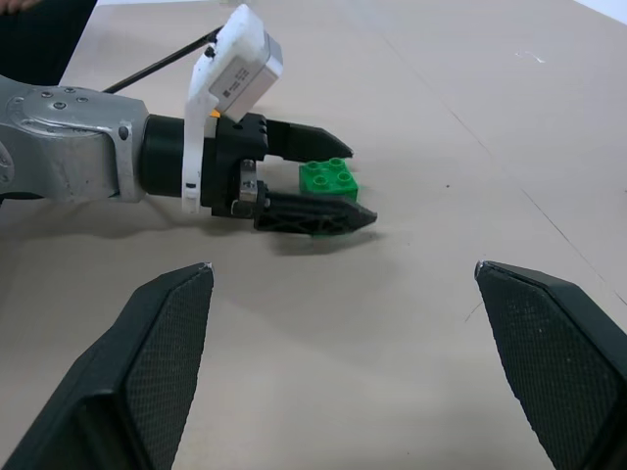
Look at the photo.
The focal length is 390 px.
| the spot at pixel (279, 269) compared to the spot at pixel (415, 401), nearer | The spot at pixel (415, 401). |
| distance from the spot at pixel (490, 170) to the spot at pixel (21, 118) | 31.2 cm. |
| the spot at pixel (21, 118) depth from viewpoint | 18.6 cm. |
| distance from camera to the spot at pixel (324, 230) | 23.6 cm. |
